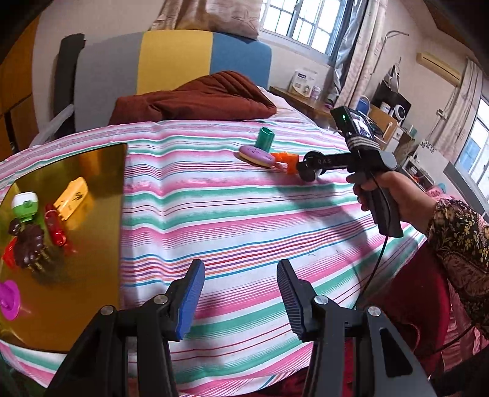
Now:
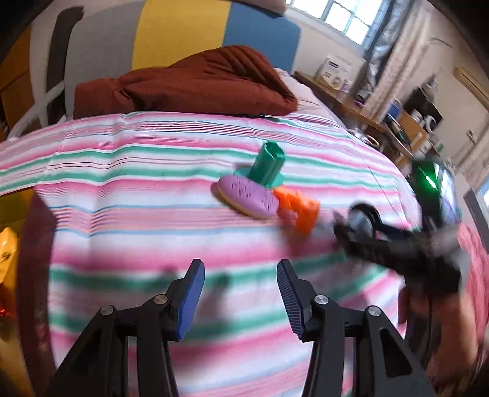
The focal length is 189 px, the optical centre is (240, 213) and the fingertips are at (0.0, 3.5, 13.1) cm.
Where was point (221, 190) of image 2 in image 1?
[241, 153]
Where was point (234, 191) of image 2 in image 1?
[249, 152]
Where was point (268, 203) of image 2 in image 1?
[269, 157]
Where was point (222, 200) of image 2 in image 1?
[242, 158]
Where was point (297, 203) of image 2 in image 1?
[285, 156]
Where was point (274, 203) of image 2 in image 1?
[272, 158]
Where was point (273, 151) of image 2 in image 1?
[267, 131]
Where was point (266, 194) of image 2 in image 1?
[267, 153]
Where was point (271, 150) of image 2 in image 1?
[265, 130]
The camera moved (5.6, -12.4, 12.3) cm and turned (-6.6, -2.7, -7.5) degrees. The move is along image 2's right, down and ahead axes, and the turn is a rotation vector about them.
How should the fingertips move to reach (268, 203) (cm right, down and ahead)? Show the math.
Same point in image 1: (269, 157)
Lens distortion: small
With the camera's turn undone = (269, 157) rotated by (6.6, 2.7, 7.5) degrees = (288, 137)
Disparity in y = 137 - 203 = -66 px
Pixels from centre = 137 - 213 = -76 px
Depth = (focal length * move down - pixels from centre * move ahead) / disparity = (189 * (-12.4) - (-76) * 12.3) / (-66) = (-2343.6 - (-934.8)) / (-66) = -1408.8 / (-66) = 21.3 cm
Right of the camera = (x - centre x) * depth / focal length = (268 - 240) * 21.3 / 189 = 3.2 cm
Down from the camera = (y - centre y) * depth / focal length = (203 - 213) * 21.3 / 189 = -1.1 cm
From the fingertips = (right, down, depth) - fingertips = (3.2, -1.1, 21.3) - (0.0, 3.5, 13.1) = (3.2, -4.6, 8.2) cm
Between the fingers? no
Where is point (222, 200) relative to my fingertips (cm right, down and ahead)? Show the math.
Same point in image 1: (242, 158)
Lens distortion: small
With the camera's turn undone = (242, 158) rotated by (6.6, 2.7, 7.5) degrees = (260, 135)
Disparity in y = 135 - 200 = -65 px
Pixels from centre = 135 - 213 = -78 px
Depth = (focal length * move down - pixels from centre * move ahead) / disparity = (189 * (-12.4) - (-78) * 12.3) / (-65) = (-2343.6 - (-959.4)) / (-65) = -1384.2 / (-65) = 21.3 cm
Right of the camera = (x - centre x) * depth / focal length = (222 - 240) * 21.3 / 189 = -2.0 cm
Down from the camera = (y - centre y) * depth / focal length = (200 - 213) * 21.3 / 189 = -1.5 cm
From the fingertips = (right, down, depth) - fingertips = (-2.0, -1.5, 21.3) - (0.0, 3.5, 13.1) = (-2.0, -5.0, 8.2) cm
Between the fingers? no
